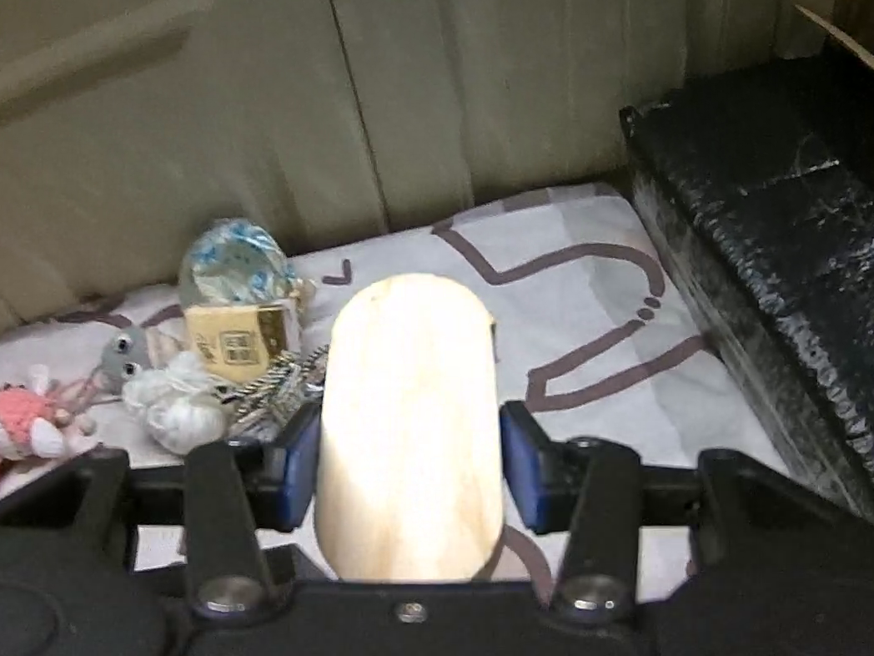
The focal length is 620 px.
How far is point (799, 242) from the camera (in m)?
0.314
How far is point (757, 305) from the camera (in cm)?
30.7
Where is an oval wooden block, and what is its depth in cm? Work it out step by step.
Location: (411, 446)
Opposite edges: (322, 428), (498, 428)
Size in pixels = 498 - 322 = 176 px
Physical size ~ 3.7 cm
Depth = focal length * physical size / size in pixels = 620 * 3.7 / 176 = 13.0 cm
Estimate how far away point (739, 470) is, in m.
0.081
